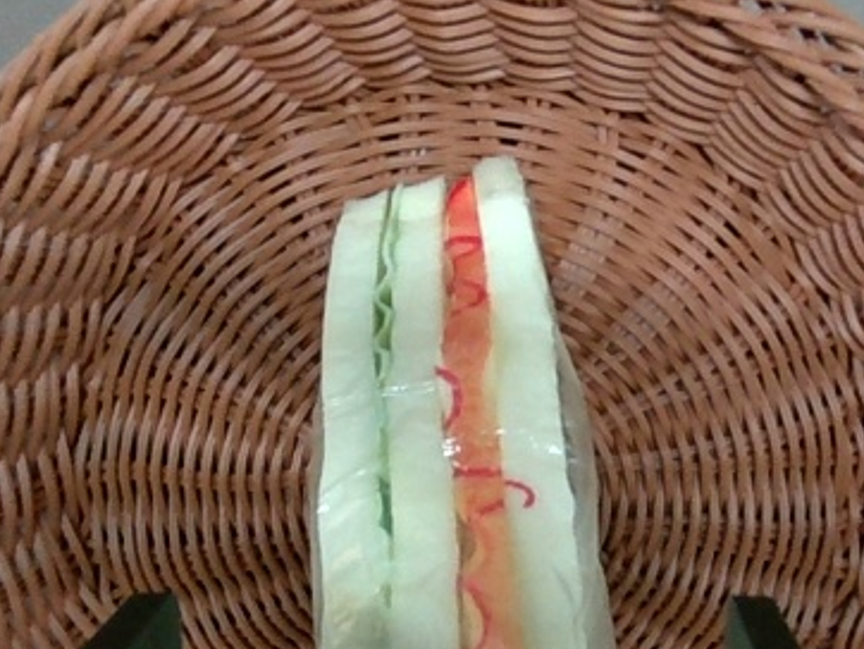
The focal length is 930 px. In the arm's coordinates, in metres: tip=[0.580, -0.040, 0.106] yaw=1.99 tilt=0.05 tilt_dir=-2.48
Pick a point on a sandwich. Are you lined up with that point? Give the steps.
Sandwich: pixel (459, 545)
Going straight down, the gripper lands at: (460, 611)
Offset right in the image ~ -0.001 m
Offset up in the image ~ 0.010 m
Image right, in the arm's axes = (cos(yaw), sin(yaw)) = (cos(1.99), sin(1.99)) = (-0.407, 0.913)
Image up, in the arm's axes = (-sin(yaw), cos(yaw)) = (-0.913, -0.407)
Move = offset right * image right + offset up * image up = -0.001 * (-0.407, 0.913) + 0.010 * (-0.913, -0.407) = (-0.009, -0.005) m
Target = tip + move = (0.580, -0.040) + (-0.009, -0.005) = (0.571, -0.045) m
Length of the move = sqrt((-0.009)**2 + (-0.005)**2) = 0.010 m
Lined up (within 0.02 m)? 0.010 < 0.02, so yes
